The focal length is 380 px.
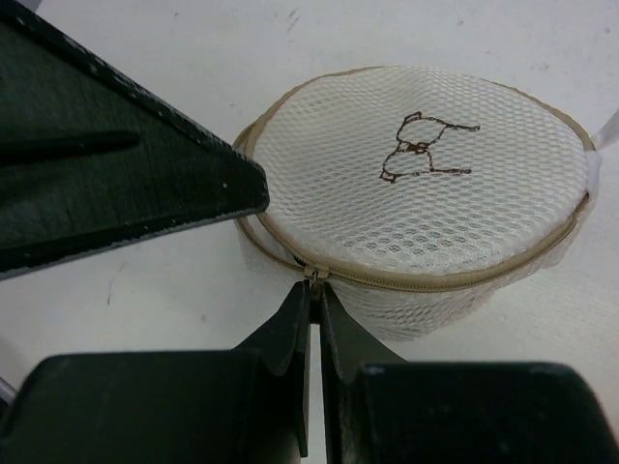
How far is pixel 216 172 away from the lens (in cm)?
9.7

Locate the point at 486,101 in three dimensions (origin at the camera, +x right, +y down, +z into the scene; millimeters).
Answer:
(79, -64, 176)

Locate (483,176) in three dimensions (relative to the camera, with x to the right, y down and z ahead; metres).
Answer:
(0.068, -0.025, 0.155)

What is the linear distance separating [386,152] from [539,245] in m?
0.071

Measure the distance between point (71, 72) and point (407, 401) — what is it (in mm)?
90

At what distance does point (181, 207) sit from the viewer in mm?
94

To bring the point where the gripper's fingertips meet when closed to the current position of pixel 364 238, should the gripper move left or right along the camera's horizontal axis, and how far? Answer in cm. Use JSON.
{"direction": "right", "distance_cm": 1.9}

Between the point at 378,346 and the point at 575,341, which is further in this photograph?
the point at 575,341

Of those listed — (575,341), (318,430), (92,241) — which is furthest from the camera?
(318,430)

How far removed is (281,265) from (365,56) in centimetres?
24.2

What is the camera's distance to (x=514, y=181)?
152mm

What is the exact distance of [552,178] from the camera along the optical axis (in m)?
0.153

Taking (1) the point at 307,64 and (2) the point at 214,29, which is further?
(2) the point at 214,29

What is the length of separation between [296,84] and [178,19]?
0.150 meters

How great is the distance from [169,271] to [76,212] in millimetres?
262

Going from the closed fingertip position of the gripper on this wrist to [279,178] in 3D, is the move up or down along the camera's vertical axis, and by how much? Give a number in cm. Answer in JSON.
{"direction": "up", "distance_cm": 4.3}

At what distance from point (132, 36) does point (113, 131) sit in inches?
14.77

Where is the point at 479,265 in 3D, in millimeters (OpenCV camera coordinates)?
(59, 10, 137)

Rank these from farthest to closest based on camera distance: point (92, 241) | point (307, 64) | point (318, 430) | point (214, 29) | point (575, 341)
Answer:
1. point (214, 29)
2. point (307, 64)
3. point (318, 430)
4. point (575, 341)
5. point (92, 241)

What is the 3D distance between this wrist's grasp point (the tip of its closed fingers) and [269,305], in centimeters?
16.5

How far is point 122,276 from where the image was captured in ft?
1.121

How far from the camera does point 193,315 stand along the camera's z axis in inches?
12.59

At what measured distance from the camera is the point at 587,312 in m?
0.253

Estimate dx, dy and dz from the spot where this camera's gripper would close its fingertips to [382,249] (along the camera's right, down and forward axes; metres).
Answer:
(0.026, -0.014, -0.007)

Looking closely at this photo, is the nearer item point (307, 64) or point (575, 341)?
point (575, 341)

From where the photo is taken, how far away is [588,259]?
0.846 ft

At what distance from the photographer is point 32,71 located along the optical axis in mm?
76
